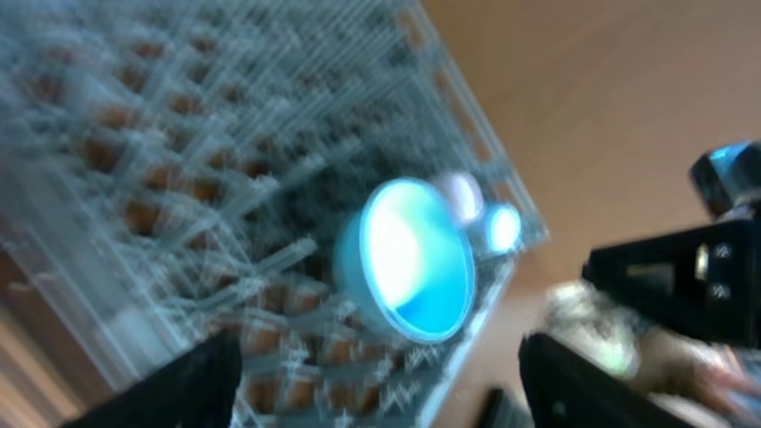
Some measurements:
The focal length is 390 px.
Right now, the bowl at (404, 262) is 24 centimeters from the gripper tips.
